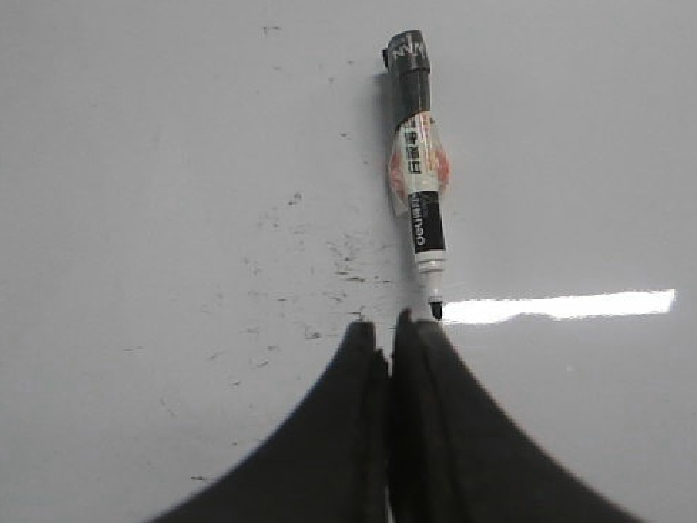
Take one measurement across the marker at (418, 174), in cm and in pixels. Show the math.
Actual span ≈ 12.2 cm
Opposite edges: (411, 30), (425, 292)
Span in pixels = √((425 − 411)² + (292 − 30)²) = 262 px
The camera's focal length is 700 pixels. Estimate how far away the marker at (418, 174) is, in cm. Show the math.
Distance = focal length × actual span ÷ span in pixels = 700 × 12.2 ÷ 262 = 32.6 cm
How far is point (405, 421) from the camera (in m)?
0.10
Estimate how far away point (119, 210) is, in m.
0.34
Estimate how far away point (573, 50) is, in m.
0.36
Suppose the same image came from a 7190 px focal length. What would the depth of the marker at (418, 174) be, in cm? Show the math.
Distance = focal length × actual span ÷ span in pixels = 7190 × 12.2 ÷ 262 = 334.8 cm
